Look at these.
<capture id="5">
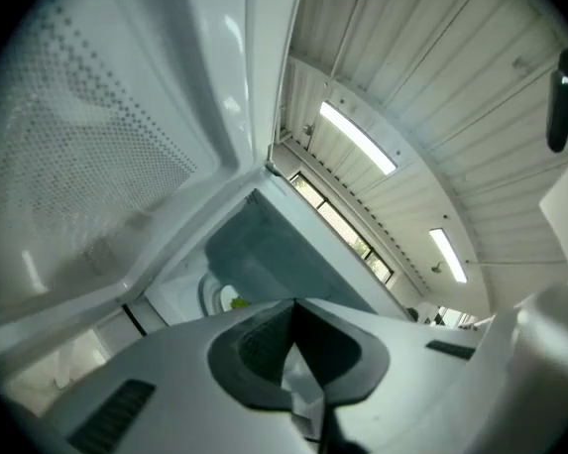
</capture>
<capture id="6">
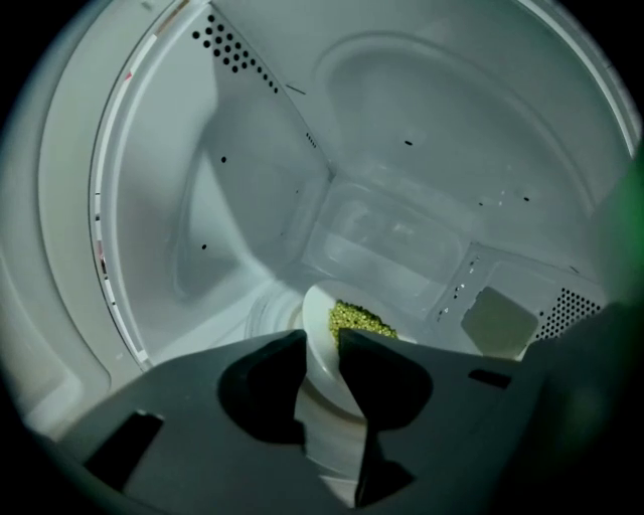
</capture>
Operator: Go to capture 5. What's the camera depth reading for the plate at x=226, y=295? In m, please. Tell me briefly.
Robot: Maybe 0.24 meters.
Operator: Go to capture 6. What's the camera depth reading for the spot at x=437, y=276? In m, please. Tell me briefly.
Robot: 0.24 meters, roughly.
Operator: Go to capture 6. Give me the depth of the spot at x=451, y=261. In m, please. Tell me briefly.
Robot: Maybe 0.23 meters.
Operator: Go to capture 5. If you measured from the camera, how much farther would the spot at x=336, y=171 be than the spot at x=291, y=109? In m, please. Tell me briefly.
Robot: Just about 0.45 meters.
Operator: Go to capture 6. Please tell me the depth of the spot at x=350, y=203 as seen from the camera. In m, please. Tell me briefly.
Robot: 0.24 meters, roughly.
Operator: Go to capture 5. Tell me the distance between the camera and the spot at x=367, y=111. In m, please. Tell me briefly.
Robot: Close to 1.32 meters.
